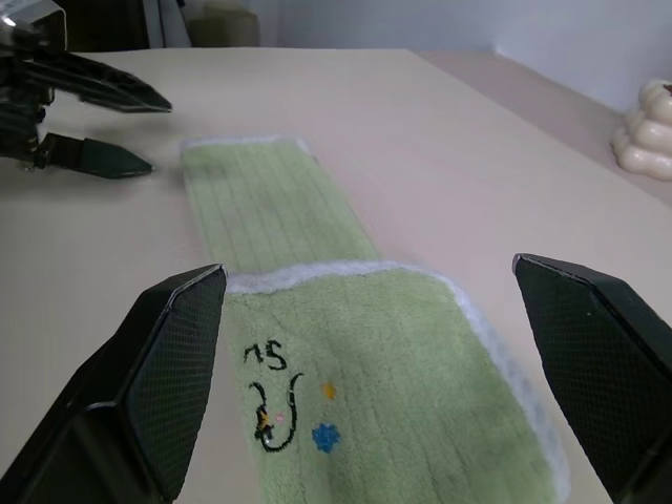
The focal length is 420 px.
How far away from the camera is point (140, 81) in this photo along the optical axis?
26.7 cm

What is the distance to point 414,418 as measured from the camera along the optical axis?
0.187 metres

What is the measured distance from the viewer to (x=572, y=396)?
7.7 cm

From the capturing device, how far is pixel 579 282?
0.076m

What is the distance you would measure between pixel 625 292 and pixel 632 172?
47.6 centimetres

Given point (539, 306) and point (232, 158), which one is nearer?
point (539, 306)

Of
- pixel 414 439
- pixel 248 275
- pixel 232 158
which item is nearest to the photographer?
pixel 414 439

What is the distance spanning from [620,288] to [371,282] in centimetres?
18.3

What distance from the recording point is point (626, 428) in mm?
63

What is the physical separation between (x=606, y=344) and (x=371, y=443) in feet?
0.427

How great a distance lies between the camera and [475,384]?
20.6cm

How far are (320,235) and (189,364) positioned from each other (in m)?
0.210

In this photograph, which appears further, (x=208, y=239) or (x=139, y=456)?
(x=208, y=239)

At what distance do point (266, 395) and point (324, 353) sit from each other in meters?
0.036

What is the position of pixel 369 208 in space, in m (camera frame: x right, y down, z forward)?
(0.028, -0.033, 0.320)

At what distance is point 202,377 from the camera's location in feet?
0.271

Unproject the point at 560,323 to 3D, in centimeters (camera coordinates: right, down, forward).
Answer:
(4.5, 1.4, 8.2)

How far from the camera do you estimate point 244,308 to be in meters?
0.229

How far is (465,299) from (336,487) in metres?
0.136

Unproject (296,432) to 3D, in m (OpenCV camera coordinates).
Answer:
(-0.016, 0.078, 0.179)

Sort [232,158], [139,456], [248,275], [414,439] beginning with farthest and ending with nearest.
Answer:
[232,158] → [248,275] → [414,439] → [139,456]

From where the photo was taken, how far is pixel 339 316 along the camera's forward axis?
22.8 centimetres

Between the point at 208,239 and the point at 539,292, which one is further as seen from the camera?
the point at 208,239
